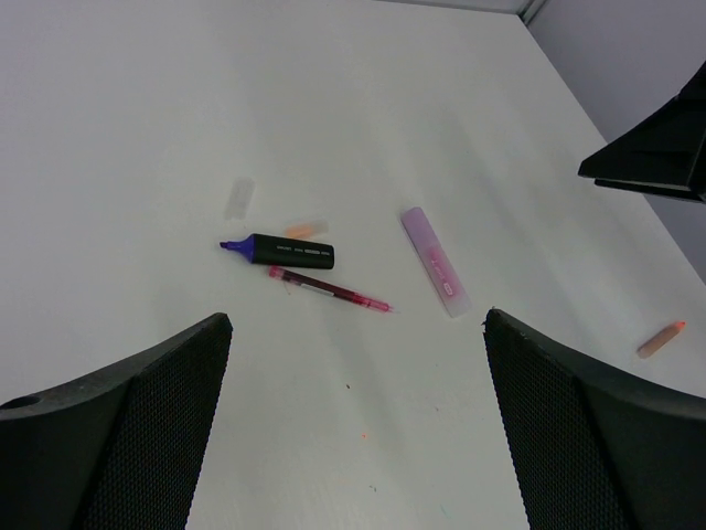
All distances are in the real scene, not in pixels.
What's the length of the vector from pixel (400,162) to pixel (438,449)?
About 30.2 centimetres.
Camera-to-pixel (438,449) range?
About 35.9 centimetres.
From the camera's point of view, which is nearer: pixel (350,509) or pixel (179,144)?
Pixel (350,509).
